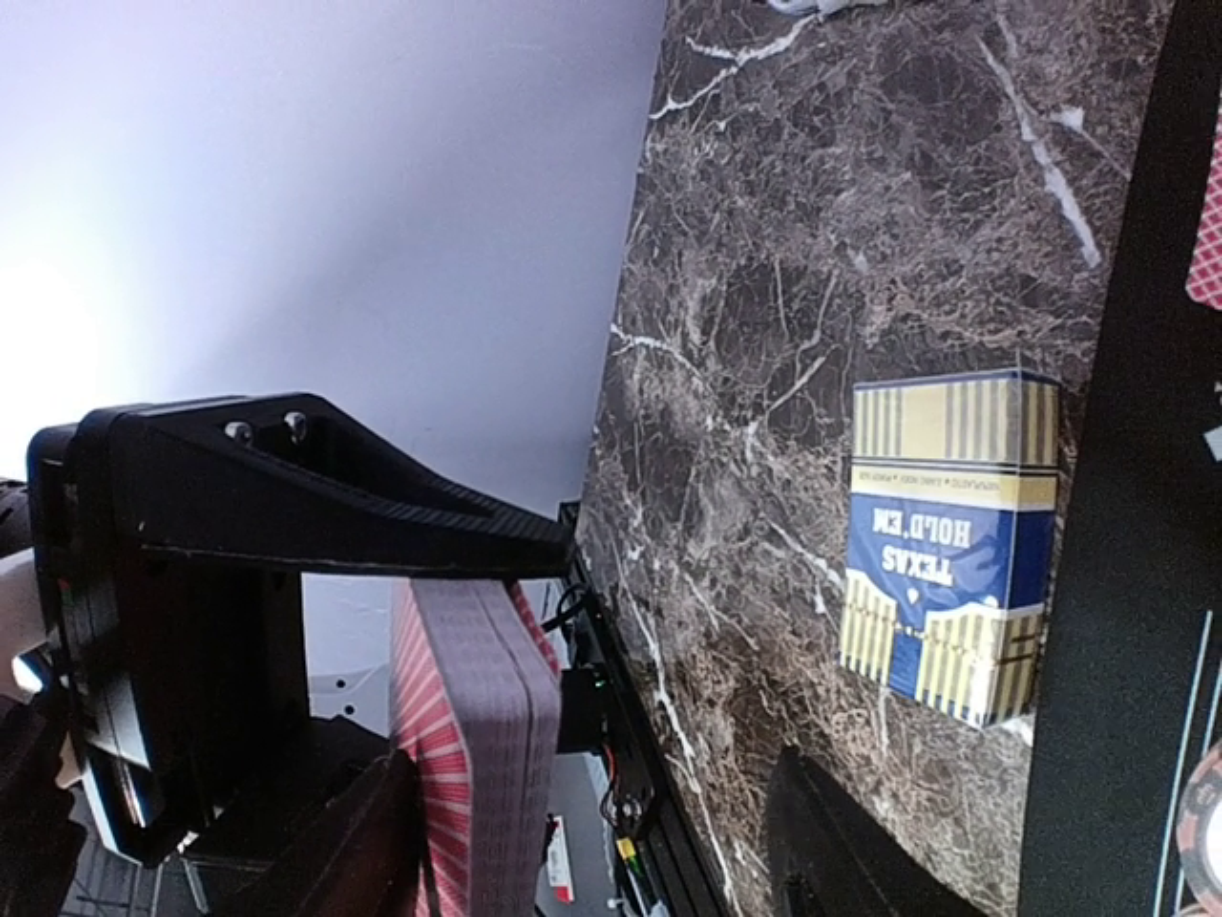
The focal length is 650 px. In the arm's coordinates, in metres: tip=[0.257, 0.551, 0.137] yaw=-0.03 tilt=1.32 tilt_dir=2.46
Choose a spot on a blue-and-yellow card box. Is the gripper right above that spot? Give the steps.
Blue-and-yellow card box: at (951, 516)
Going straight down, the gripper lands at: (1056, 689)
Error right in the picture ~ -0.020 m
Error up in the picture ~ 0.047 m
Picture right, in the arm's axes = (cos(yaw), sin(yaw)) = (cos(-0.03), sin(-0.03)) = (1.000, -0.030)
Picture up, in the arm's axes = (-sin(yaw), cos(yaw)) = (0.030, 1.000)
Move = error right * picture right + error up * picture up = -0.020 * (1.000, -0.030) + 0.047 * (0.030, 1.000) = (-0.019, 0.048) m
Goal = tip + move = (0.257, 0.551) + (-0.019, 0.048) = (0.238, 0.599) m
Length of the move = sqrt((-0.019)**2 + 0.048**2) = 0.052 m
Lined up (within 0.02 m)? 0.052 >= 0.02, so no
